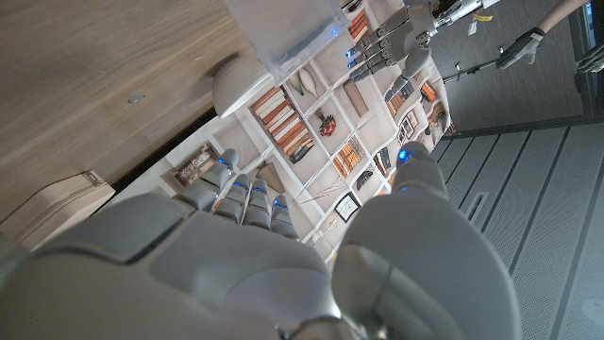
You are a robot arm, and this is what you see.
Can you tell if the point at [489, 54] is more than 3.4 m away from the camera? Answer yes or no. No
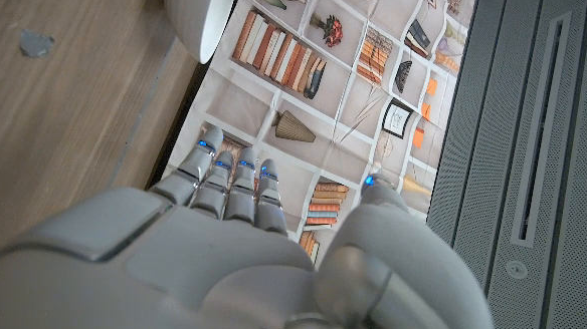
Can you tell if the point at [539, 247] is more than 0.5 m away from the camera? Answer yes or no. Yes
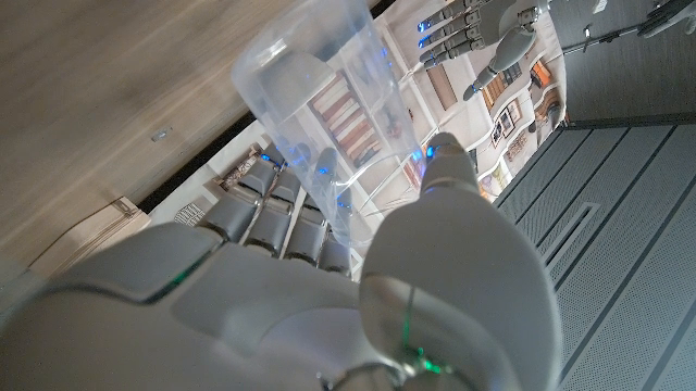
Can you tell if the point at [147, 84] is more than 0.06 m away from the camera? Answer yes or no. Yes
